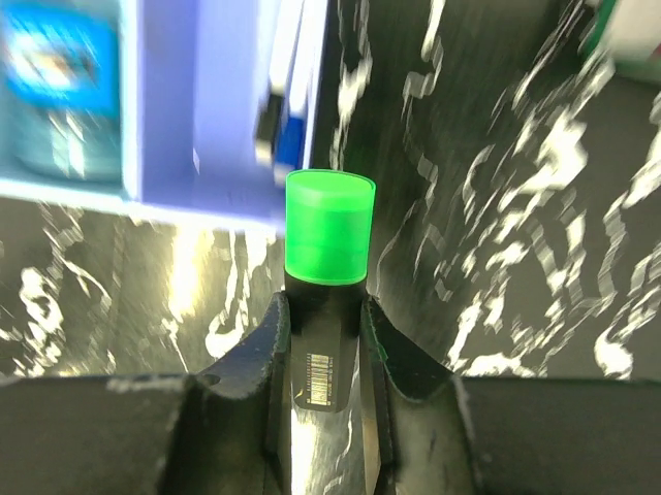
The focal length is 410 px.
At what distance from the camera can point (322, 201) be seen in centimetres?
11.1

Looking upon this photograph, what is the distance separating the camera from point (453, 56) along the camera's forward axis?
219mm

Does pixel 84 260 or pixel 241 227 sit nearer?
pixel 241 227

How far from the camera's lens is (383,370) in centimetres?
8.1

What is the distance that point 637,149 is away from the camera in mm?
227

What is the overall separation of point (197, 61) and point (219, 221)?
0.317 ft

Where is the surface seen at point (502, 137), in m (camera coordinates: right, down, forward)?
(0.096, -0.065, 0.230)

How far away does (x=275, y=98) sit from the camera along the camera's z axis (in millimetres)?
216

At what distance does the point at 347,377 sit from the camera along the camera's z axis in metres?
0.148

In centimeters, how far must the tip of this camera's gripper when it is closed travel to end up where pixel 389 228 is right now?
11.1

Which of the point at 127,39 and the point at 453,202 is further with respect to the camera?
the point at 453,202

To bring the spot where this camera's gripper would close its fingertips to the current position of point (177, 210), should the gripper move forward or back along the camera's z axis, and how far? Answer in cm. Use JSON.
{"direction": "forward", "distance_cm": 3.4}

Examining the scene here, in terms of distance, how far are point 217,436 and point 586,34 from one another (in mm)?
263

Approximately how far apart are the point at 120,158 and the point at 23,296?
16.8 centimetres

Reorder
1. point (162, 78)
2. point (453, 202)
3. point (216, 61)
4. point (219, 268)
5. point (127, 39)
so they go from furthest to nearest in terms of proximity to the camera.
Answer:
point (219, 268) → point (453, 202) → point (216, 61) → point (162, 78) → point (127, 39)

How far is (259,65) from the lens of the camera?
0.219 meters

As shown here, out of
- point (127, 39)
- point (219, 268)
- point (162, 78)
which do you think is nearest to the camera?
point (127, 39)

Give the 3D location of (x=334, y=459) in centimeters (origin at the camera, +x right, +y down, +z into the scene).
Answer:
(0.0, 15.6, 30.2)

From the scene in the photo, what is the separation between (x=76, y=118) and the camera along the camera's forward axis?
0.569 ft

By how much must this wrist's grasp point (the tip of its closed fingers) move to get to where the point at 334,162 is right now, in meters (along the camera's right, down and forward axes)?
(0.001, -0.072, 0.090)

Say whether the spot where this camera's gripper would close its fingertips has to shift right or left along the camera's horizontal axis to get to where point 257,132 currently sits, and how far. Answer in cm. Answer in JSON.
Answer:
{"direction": "left", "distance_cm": 4.0}

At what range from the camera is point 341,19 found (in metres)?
0.217

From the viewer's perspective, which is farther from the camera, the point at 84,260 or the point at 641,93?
the point at 84,260

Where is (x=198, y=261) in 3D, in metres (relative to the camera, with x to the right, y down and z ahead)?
(-0.088, 0.006, 0.262)

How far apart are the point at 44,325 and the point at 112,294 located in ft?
0.194

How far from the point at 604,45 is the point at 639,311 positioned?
162 mm

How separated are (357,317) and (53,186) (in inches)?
5.98
